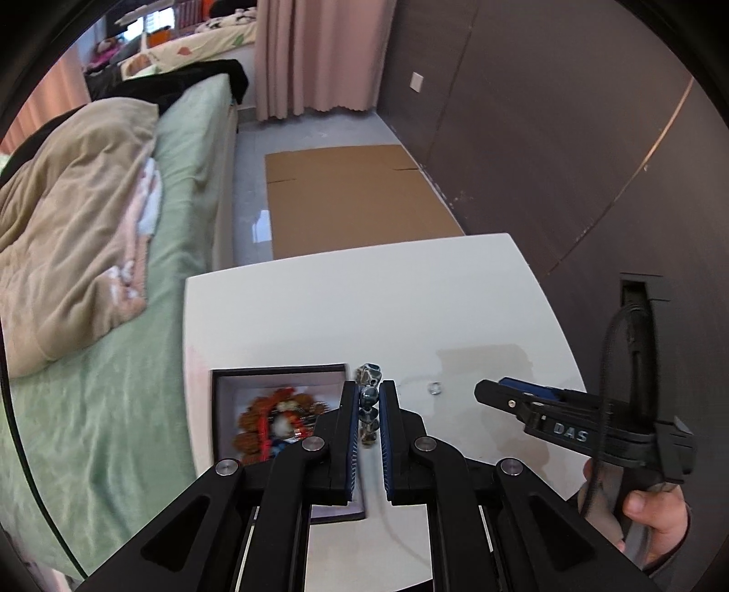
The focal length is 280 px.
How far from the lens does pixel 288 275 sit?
0.295 meters

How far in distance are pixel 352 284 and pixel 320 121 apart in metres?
1.470

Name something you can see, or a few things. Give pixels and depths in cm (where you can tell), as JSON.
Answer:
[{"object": "dark wall", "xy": [569, 136], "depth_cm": 44.1}, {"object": "small silver ring", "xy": [434, 387]}, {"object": "white table", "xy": [364, 310], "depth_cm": 29.0}, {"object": "green sheet", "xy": [191, 181], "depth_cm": 38.1}, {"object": "blue-grey beaded bracelet", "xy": [369, 401]}, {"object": "open black jewelry box", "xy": [227, 410], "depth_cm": 19.5}]

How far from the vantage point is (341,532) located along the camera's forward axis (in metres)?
0.188

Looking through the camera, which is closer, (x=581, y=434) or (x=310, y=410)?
(x=581, y=434)

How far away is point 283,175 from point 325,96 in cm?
64.9

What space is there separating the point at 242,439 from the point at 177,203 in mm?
379

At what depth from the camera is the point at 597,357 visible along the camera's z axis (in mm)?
528

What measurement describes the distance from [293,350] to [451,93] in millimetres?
1089

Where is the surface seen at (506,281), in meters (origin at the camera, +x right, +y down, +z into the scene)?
(0.182, -0.046, 0.331)

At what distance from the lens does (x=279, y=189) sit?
3.237 ft

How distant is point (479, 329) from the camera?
0.296 meters

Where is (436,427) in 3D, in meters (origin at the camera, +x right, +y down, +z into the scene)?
(0.065, 0.104, 0.244)

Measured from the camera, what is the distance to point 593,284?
0.514 metres

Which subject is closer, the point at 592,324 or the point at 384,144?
the point at 592,324

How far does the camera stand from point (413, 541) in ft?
0.621

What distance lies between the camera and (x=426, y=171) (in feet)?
3.701

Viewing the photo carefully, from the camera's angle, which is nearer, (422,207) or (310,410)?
(310,410)
